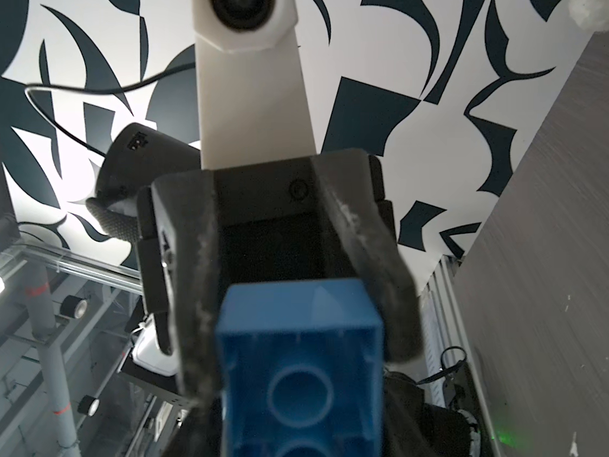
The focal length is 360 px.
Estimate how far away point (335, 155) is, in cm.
12.2
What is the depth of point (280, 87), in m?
0.141
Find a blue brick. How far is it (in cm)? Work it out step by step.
Pixel: (302, 331)
Opposite edges: (225, 399), (381, 399)
Size in pixels = 381 − 225 = 156 px
True size ≈ 3.3 cm
Depth = focal length × true size ÷ size in pixels = 360 × 3.3 ÷ 156 = 7.6 cm
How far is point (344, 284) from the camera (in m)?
0.086
